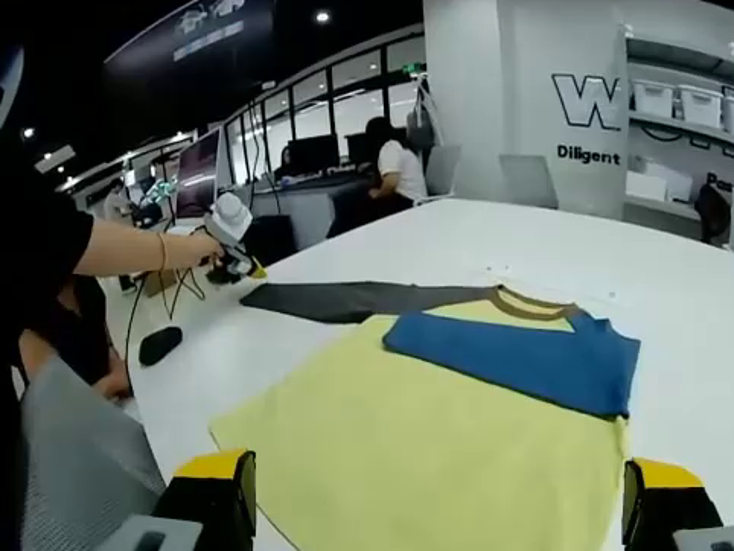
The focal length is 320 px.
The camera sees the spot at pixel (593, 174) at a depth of 1.99 metres.
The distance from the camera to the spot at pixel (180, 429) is 0.30 metres.
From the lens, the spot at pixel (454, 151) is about 2.07 metres away.
